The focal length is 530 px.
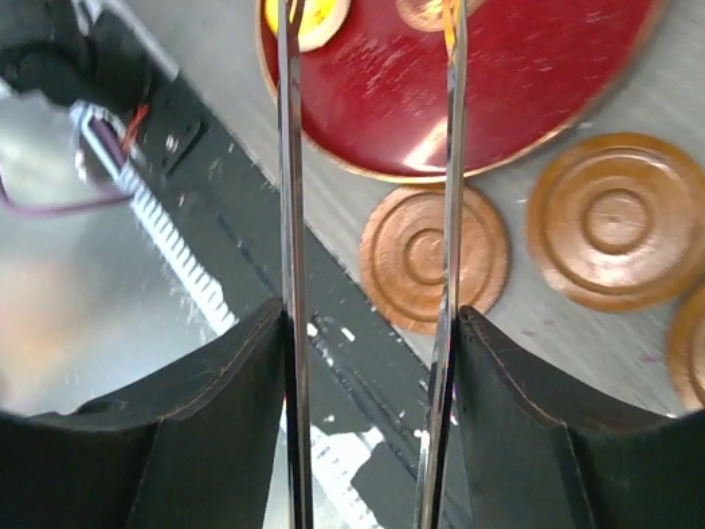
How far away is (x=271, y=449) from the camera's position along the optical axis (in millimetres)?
126

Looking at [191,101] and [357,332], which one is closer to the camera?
[357,332]

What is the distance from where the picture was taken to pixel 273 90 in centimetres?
42.0

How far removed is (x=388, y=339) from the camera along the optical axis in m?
0.388

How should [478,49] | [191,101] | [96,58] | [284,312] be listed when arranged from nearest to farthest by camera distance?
[284,312], [478,49], [96,58], [191,101]

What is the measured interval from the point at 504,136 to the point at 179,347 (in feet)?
1.096

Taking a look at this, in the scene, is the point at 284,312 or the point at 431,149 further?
the point at 431,149

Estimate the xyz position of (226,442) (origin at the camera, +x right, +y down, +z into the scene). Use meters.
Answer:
(-0.021, 0.030, 0.089)

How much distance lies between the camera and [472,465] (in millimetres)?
115

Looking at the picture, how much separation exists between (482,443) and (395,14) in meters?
0.360

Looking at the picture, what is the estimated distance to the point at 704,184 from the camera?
0.932ft

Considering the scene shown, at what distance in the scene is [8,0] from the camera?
1.273 feet

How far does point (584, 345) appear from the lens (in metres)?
0.324

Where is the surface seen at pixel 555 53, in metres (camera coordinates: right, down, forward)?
(0.132, -0.138, 0.331)

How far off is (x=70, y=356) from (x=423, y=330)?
396mm

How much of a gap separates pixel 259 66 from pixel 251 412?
0.404m

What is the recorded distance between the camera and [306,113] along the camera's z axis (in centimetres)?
42.0

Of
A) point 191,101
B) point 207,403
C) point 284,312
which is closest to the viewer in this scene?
point 207,403

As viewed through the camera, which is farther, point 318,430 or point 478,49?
point 318,430

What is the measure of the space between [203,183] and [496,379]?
42.8 centimetres

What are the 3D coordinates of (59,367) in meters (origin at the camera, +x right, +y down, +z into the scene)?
(-0.306, 0.107, 0.567)

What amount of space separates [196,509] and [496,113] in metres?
0.328

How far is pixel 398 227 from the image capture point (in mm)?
376
